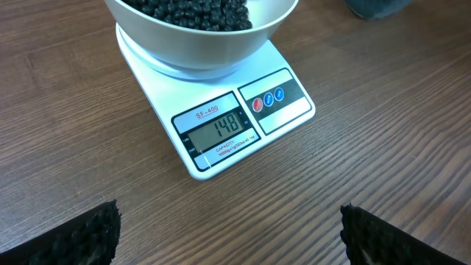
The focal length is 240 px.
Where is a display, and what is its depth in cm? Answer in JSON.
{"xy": [224, 126], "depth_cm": 22.4}
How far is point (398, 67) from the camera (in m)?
0.345
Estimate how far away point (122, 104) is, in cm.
23.1
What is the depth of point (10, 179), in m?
0.187
